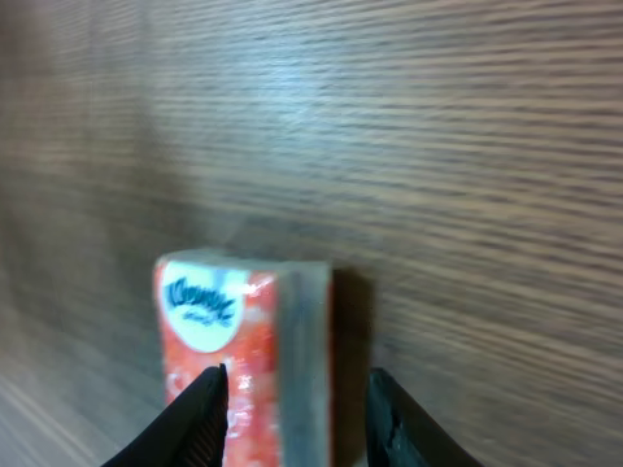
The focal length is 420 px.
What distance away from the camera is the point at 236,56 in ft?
0.479

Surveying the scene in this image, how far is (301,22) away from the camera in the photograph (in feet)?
0.432

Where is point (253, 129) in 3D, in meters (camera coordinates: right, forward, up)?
(-0.020, 0.143, 0.036)

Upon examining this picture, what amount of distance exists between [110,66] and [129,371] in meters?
0.138

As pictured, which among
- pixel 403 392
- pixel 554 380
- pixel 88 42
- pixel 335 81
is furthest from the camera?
pixel 88 42

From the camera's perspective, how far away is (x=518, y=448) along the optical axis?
4.15 inches

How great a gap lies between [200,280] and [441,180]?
7.0 centimetres

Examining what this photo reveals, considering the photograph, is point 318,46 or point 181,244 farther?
point 181,244

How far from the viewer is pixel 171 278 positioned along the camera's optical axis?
0.121 m

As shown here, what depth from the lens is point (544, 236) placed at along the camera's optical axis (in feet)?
0.329

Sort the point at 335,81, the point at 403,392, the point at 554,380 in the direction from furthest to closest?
the point at 335,81
the point at 554,380
the point at 403,392

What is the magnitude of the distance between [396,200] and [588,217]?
0.147 feet

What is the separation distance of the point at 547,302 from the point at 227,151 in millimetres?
109

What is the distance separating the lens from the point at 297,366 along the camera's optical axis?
112 millimetres

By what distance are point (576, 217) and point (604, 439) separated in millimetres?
50

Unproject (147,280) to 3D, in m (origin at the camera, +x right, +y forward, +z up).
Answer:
(-0.070, 0.177, -0.020)

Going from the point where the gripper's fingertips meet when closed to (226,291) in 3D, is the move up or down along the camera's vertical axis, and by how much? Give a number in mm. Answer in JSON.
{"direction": "up", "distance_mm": 20}

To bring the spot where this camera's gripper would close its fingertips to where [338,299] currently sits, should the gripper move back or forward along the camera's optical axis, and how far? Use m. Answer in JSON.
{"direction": "forward", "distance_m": 0.035}

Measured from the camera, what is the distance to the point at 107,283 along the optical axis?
193mm

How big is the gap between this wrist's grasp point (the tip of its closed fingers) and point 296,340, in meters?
0.017

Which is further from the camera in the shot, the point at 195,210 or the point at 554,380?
the point at 195,210

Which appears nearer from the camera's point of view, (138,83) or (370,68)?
(370,68)

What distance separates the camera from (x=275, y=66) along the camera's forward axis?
0.137 metres

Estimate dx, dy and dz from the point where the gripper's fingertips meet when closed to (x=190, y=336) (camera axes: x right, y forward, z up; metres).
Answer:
(-0.030, 0.023, 0.005)

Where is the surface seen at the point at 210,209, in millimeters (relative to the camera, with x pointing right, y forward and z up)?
(-38, 156, 9)

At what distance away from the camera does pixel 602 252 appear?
0.095 meters

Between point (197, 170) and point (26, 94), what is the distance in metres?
0.143
